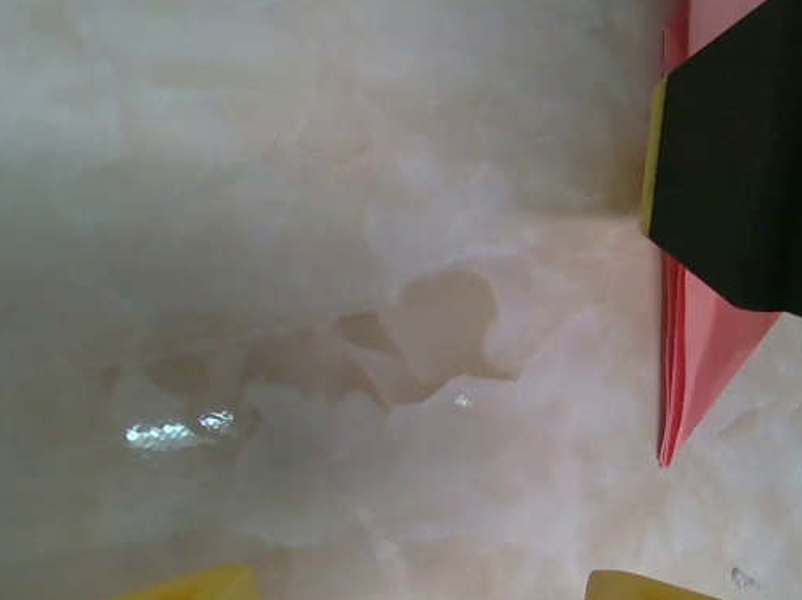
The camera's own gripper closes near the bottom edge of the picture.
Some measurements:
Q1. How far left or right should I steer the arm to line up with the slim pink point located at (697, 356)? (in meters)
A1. right 0.076

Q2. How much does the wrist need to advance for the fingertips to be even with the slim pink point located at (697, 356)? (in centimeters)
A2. 9.0

